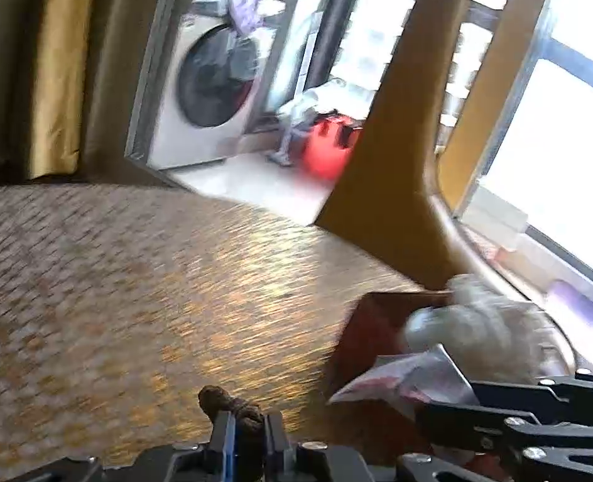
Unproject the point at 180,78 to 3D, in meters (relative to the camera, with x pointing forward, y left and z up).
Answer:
(1.699, 0.427, 0.634)

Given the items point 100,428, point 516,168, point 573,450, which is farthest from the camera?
point 516,168

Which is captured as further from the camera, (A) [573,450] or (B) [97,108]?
(B) [97,108]

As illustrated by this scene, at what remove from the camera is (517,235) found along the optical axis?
214.4 cm

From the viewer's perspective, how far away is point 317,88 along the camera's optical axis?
2.635m

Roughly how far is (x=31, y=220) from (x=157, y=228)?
0.141 m

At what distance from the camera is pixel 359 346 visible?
15.21 inches

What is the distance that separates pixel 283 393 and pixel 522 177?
238.6 centimetres

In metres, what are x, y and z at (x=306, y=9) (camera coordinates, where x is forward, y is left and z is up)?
(2.275, -0.080, 1.231)

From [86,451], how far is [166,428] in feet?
0.192

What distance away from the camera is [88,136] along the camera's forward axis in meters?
1.513

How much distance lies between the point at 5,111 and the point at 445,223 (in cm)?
143.3

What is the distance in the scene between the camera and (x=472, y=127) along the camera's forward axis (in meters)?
0.985

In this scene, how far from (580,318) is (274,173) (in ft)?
5.791

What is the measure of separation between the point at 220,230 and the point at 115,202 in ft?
0.422

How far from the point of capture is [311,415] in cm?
34.4

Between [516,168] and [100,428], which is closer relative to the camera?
[100,428]

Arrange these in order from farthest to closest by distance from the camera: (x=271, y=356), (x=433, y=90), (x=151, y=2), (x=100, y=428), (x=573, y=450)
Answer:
(x=151, y=2), (x=433, y=90), (x=271, y=356), (x=100, y=428), (x=573, y=450)

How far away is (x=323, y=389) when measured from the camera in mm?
376

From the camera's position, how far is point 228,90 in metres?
1.977

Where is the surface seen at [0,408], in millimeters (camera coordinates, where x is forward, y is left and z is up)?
(248, 192, -104)

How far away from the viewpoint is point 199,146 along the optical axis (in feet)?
6.600
